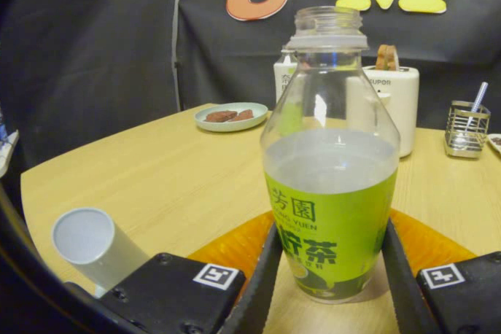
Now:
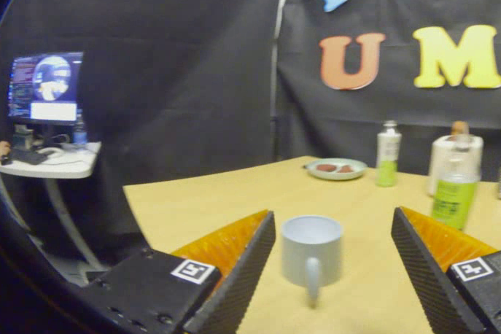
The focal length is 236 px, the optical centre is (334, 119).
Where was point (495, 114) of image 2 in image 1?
[437, 43]
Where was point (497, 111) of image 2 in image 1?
[440, 40]
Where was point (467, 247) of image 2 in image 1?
on the gripper
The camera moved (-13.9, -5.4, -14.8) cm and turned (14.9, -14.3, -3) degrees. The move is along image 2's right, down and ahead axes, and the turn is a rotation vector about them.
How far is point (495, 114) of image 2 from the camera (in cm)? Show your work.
In image 1: (437, 43)
Lens distortion: too large to triangulate
Depth ≈ 68.1 cm
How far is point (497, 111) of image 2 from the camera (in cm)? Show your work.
In image 1: (440, 40)
Lens distortion: too large to triangulate
Depth ≈ 67.7 cm
